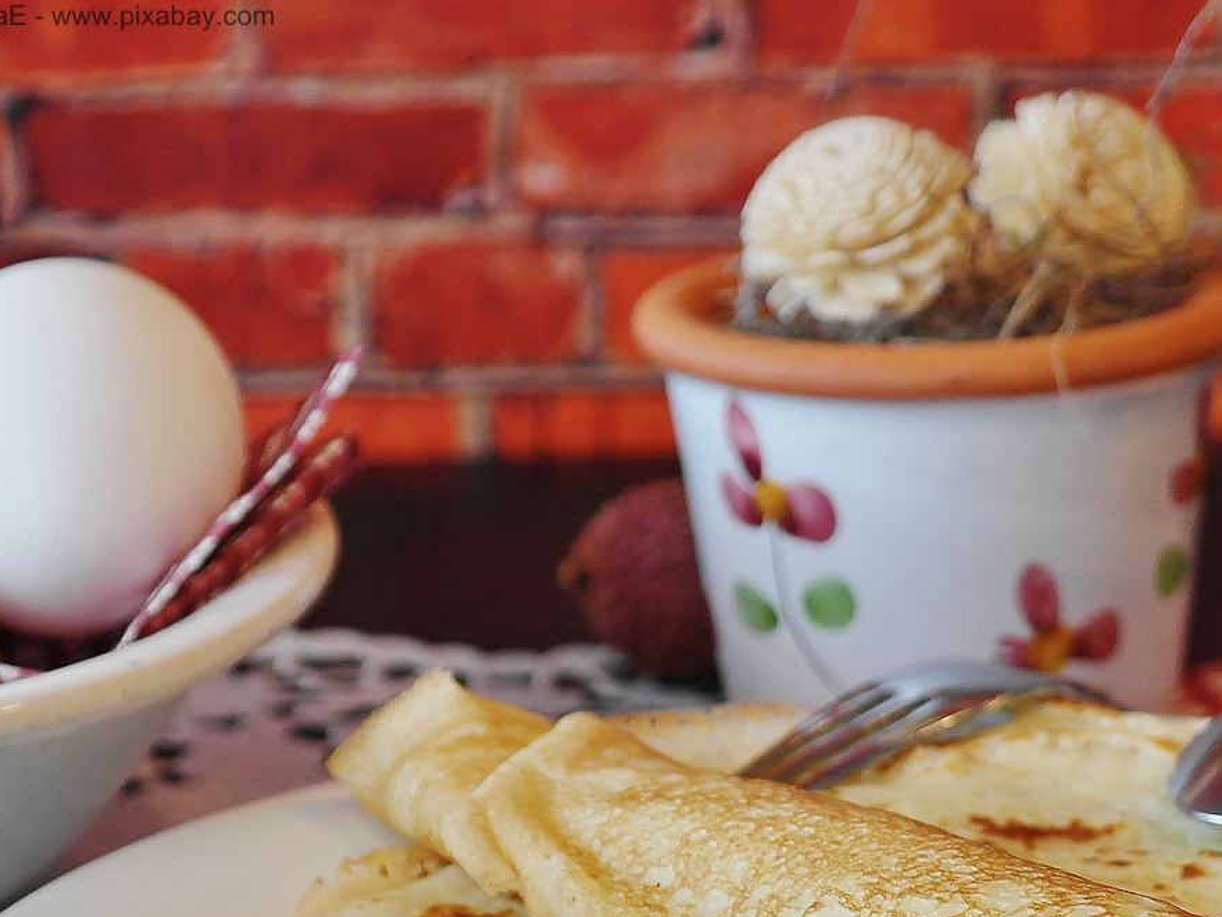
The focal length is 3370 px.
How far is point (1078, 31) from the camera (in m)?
0.807
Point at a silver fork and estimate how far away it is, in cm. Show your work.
Pixel: (904, 717)
Endpoints: (739, 770), (1101, 694)
Size in pixels = √((1101 - 739)² + (770 - 694)²) = 370 px
True size ≈ 5.6 cm
Depth = focal length × true size / size in pixels = 3370 × 5.6 / 370 = 51.0 cm
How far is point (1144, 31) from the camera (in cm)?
80.8
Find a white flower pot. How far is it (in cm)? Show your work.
Pixel: (939, 496)
Endpoints: (685, 484), (1199, 502)
Size in pixels = √((1199 - 685)² + (502 - 484)²) = 514 px
True size ≈ 8.4 cm
Depth = focal length × true size / size in pixels = 3370 × 8.4 / 514 = 55.1 cm
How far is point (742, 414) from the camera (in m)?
0.549
